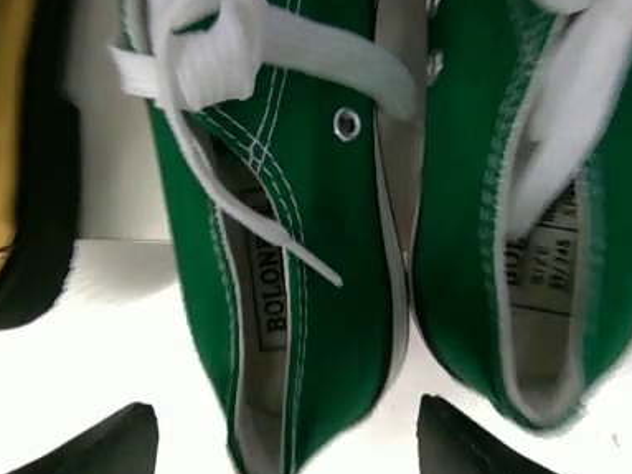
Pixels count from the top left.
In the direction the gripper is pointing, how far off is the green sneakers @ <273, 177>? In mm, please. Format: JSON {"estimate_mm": 40}
